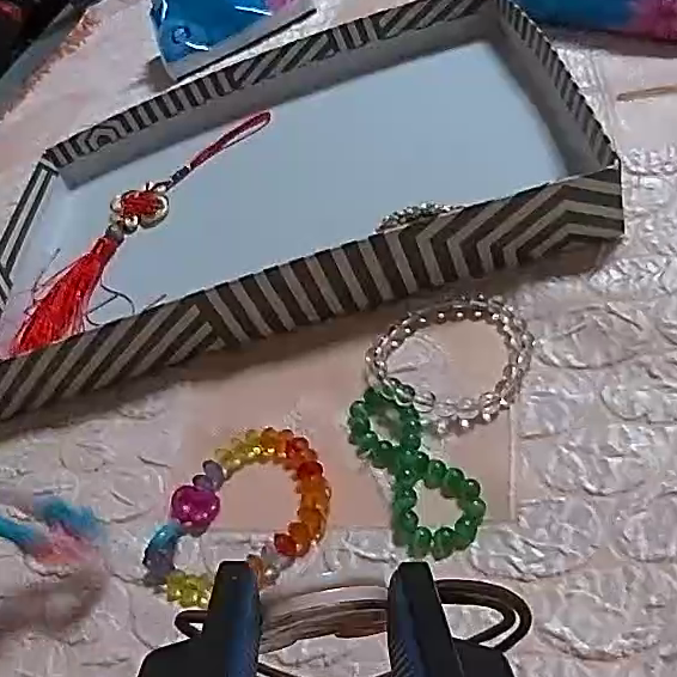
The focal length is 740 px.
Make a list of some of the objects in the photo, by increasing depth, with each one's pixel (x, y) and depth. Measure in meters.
- green bead bracelet: [384, 432]; 0.271 m
- rainbow bead bracelet: [195, 505]; 0.281 m
- red tassel: [59, 312]; 0.390 m

